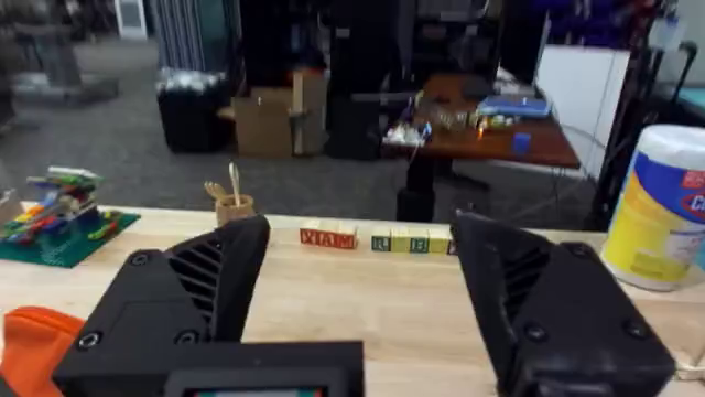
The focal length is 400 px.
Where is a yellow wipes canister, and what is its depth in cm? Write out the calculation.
Location: (666, 210)
Edge pixels: (653, 125), (653, 290)
Apparent span = 290 - 125 = 165 px
Real span ≈ 22.9 cm
Depth = focal length · real span / apparent span = 400 · 22.9 / 165 = 55.5 cm
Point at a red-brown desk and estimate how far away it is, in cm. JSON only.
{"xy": [478, 145], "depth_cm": 145.2}
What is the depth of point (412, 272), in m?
0.599
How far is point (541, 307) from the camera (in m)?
0.116
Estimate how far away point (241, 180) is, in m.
2.961
